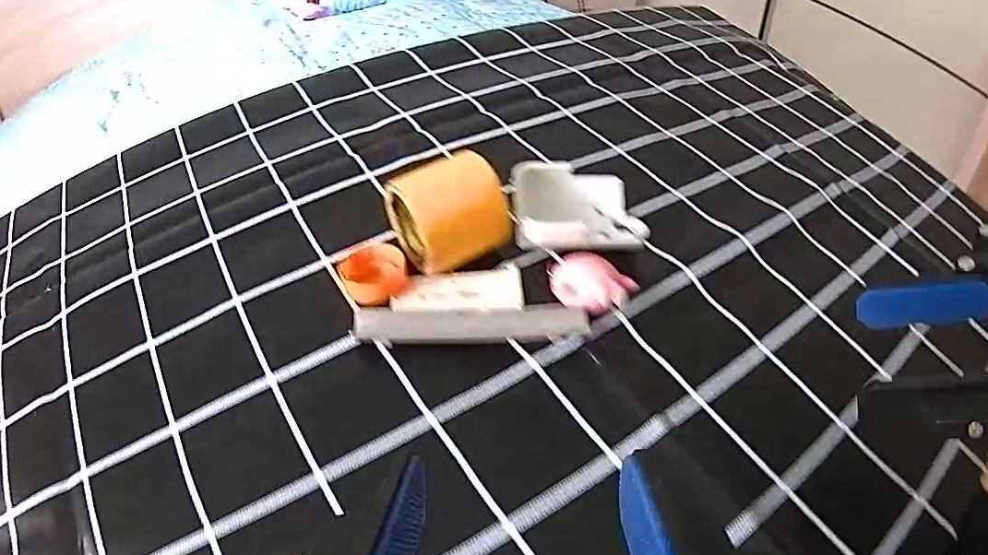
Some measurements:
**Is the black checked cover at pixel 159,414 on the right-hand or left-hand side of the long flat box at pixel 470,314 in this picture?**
left

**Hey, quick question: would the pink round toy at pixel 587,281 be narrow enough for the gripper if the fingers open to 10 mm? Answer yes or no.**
no

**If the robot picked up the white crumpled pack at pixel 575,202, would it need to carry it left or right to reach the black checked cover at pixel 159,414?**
left

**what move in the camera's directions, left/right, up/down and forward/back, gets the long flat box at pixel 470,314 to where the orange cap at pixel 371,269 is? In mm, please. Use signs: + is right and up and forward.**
[-46, 20, 12]

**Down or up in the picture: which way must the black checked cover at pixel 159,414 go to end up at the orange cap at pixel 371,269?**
up

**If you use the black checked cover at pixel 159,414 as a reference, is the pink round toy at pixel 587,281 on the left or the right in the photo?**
right

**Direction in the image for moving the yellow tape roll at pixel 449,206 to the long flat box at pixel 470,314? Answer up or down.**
down

